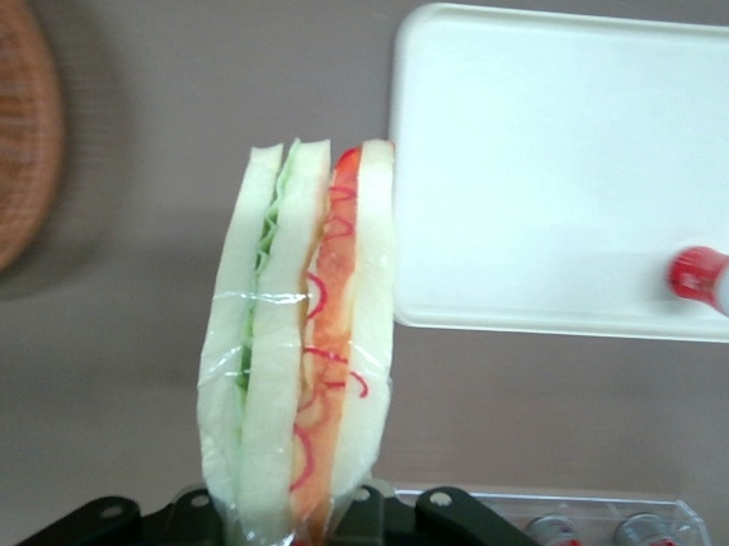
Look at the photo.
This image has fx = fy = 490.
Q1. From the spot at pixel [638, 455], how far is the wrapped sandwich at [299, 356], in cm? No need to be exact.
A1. 49 centimeters

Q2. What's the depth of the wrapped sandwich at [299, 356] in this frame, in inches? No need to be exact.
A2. 5 inches

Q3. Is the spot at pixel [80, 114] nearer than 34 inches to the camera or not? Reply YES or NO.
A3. YES

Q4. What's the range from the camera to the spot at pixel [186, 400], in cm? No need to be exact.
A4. 46 centimeters

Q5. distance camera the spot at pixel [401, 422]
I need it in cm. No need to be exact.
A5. 47 centimeters

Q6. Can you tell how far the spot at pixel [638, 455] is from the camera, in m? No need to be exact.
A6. 0.48 meters

